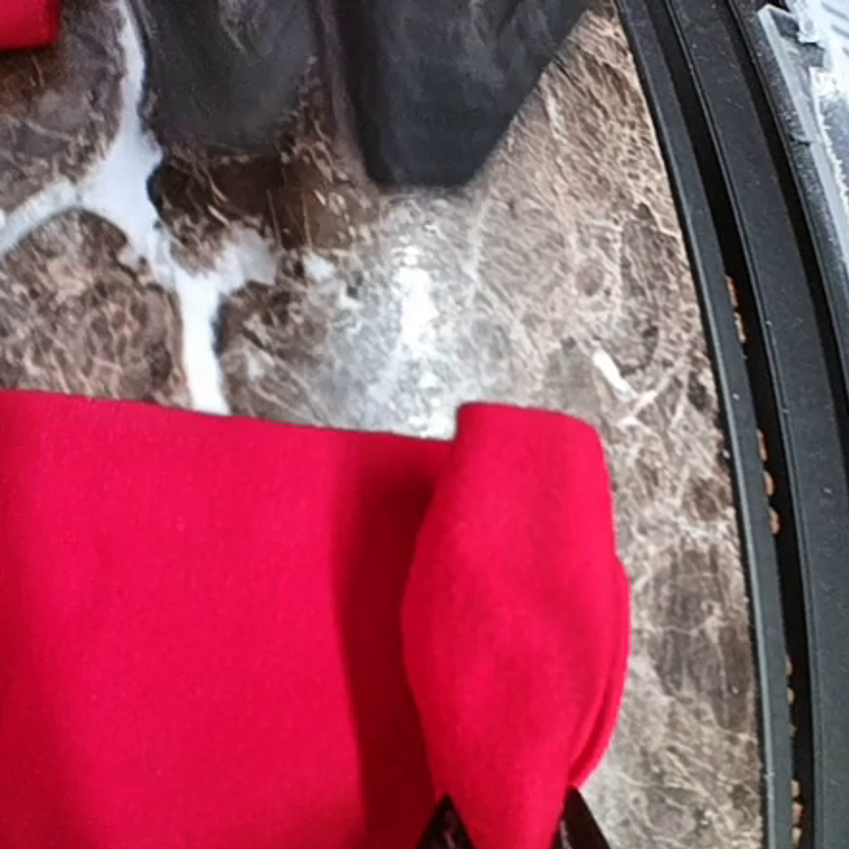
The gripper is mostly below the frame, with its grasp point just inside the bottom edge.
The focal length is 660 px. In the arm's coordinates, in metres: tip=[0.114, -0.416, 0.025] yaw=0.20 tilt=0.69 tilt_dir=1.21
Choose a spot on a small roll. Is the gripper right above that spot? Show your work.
Small roll: pixel (522, 655)
Spot straight below the gripper: (478, 785)
Offset right in the image ≈ -0.006 m (as if seen from straight overhead; perspective puts the point's pixel right of the landing spot)
Offset up in the image ≈ 0.027 m
Image right, in the arm's axes = (cos(yaw), sin(yaw)) = (cos(0.20), sin(0.20)) = (0.980, 0.199)
Image up, in the arm's axes = (-sin(yaw), cos(yaw)) = (-0.199, 0.980)
Move = offset right × image right + offset up × image up = -0.006 × (0.980, 0.199) + 0.027 × (-0.199, 0.980) = (-0.011, 0.025) m
Target = tip + move = (0.114, -0.416) + (-0.011, 0.025) = (0.103, -0.391) m
Distance to move = √((-0.011)² + 0.025²) = 0.027 m
Lined up (within 0.02 m)? 0.027 ≥ 0.02, so no
